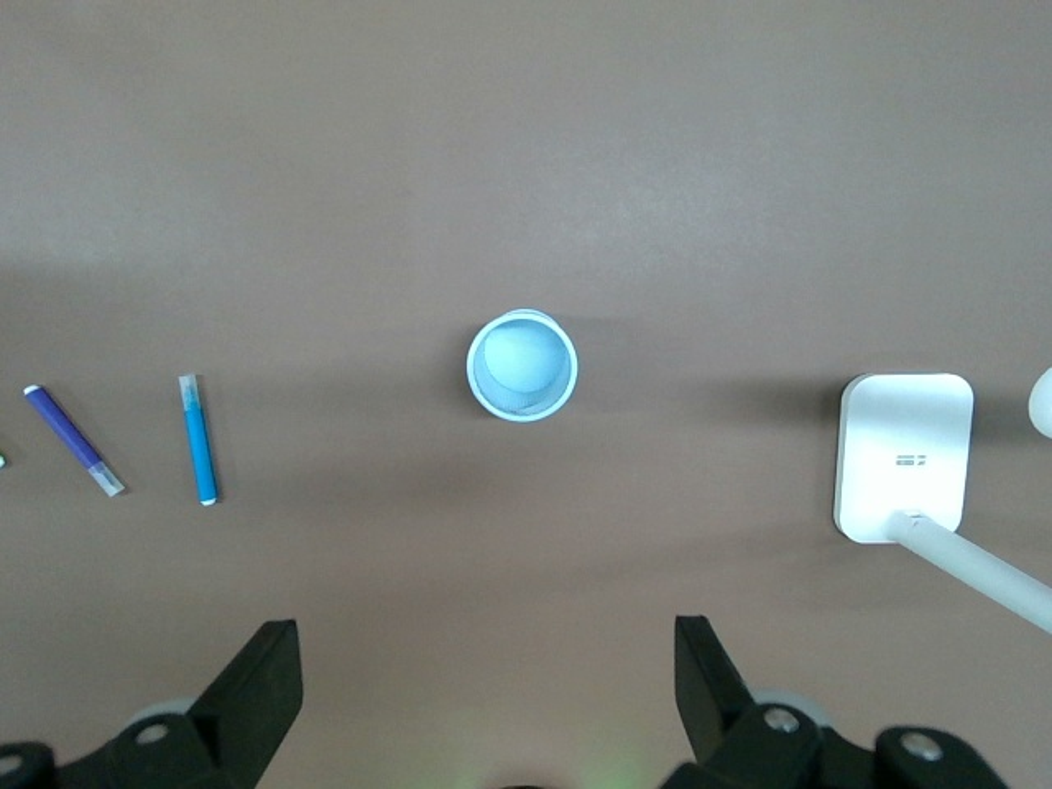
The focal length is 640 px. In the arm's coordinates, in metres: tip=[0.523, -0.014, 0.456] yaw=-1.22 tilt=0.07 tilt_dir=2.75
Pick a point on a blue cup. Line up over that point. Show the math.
Blue cup: pixel (520, 357)
Going straight down, the gripper lands at: (534, 383)
Error right in the image ~ -0.014 m
Error up in the image ~ 0.024 m
Image right, in the arm's axes = (cos(yaw), sin(yaw)) = (cos(-1.22), sin(-1.22)) = (0.344, -0.939)
Image up, in the arm's axes = (-sin(yaw), cos(yaw)) = (0.939, 0.344)
Move = error right * image right + error up * image up = -0.014 * (0.344, -0.939) + 0.024 * (0.939, 0.344) = (0.018, 0.021) m
Goal = tip + move = (0.523, -0.014) + (0.018, 0.021) = (0.541, 0.007) m
Distance to move = sqrt(0.018**2 + 0.021**2) = 0.028 m
Lined up before moving (within 0.02 m)? 0.028 >= 0.02, so no
